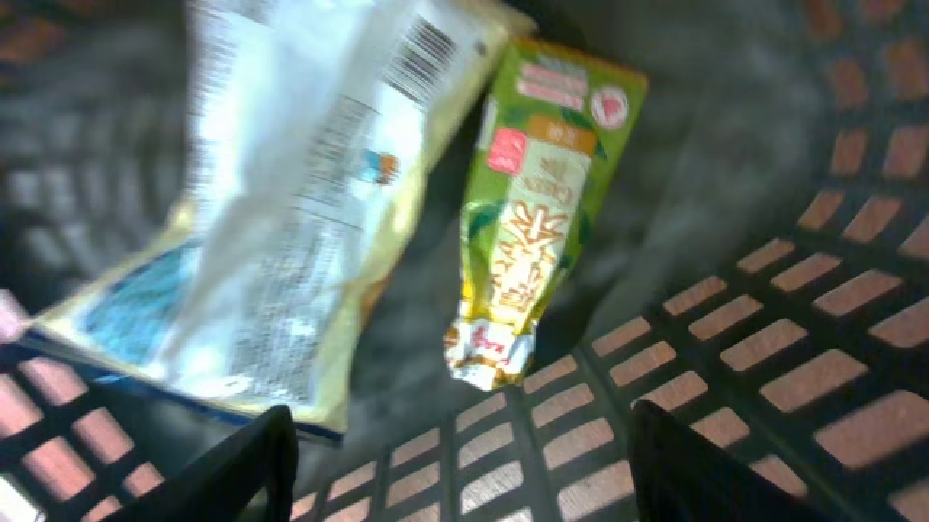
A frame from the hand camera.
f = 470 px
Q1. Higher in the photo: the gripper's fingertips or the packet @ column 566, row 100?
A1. the packet @ column 566, row 100

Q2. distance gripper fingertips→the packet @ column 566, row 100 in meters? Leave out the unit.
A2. 0.129

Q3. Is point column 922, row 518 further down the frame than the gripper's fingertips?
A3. yes

